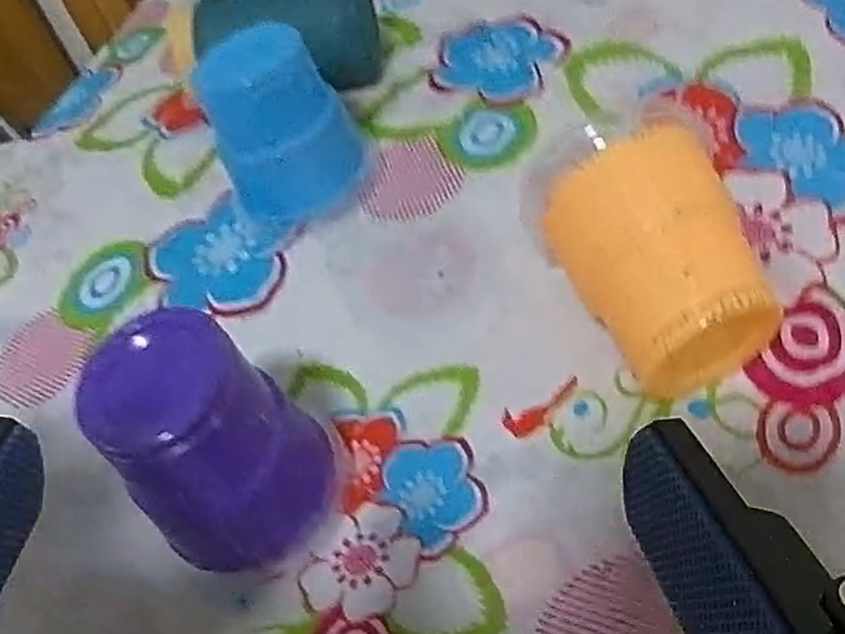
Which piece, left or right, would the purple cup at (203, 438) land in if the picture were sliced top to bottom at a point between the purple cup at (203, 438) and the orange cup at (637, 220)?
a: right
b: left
b

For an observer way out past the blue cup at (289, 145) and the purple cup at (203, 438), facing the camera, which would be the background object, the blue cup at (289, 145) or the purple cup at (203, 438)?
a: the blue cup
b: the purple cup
b

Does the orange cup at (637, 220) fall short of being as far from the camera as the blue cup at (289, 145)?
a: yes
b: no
a

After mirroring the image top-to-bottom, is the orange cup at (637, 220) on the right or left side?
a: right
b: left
a

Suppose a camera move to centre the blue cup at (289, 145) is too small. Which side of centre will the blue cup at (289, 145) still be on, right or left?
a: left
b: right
a

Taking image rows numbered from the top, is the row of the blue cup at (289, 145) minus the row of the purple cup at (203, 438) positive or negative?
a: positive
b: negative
b

